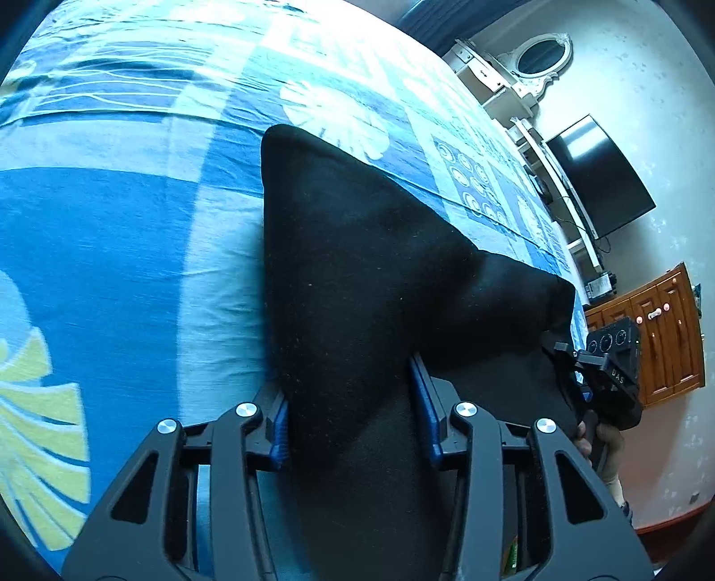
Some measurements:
Locate a can with one point.
Answer:
Can't see any can
Find the depth of the black pants at pixel 357,267. Measure in cm.
Answer:
10.8 centimetres
